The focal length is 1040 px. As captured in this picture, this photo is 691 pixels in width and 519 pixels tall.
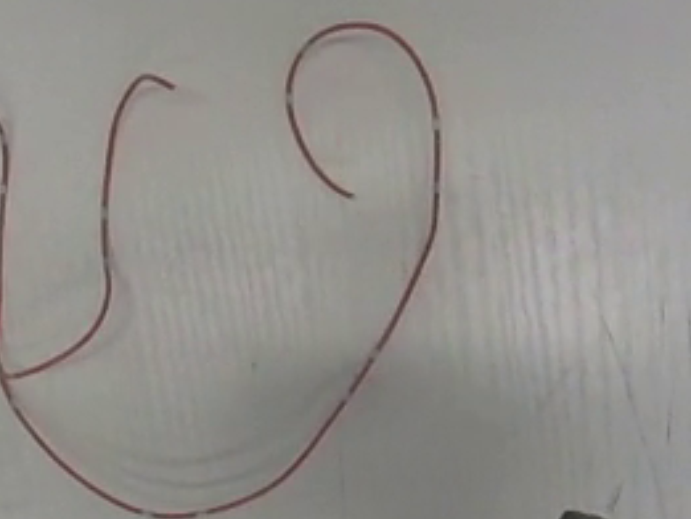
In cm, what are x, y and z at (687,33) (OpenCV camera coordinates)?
(8.5, -5.6, 27.8)

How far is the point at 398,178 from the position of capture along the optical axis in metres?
0.280

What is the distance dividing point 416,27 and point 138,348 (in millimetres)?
112

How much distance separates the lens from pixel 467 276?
0.278 m

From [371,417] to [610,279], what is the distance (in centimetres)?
7.1

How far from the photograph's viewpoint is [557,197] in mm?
278

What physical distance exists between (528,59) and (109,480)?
0.521 ft

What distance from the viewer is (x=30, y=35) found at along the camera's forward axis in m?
0.287

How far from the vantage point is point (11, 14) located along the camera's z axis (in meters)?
0.287

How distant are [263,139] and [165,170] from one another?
2.8cm

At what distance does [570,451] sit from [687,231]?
2.50 inches

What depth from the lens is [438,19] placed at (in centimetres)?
28.1

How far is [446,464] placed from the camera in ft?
0.905

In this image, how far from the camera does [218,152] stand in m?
0.282

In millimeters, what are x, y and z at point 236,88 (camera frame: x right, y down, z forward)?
(-30, -45, 283)

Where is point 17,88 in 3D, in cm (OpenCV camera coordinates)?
(-9.1, -4.7, 28.6)

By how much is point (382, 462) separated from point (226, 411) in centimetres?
4.5

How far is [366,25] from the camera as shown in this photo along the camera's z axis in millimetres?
280
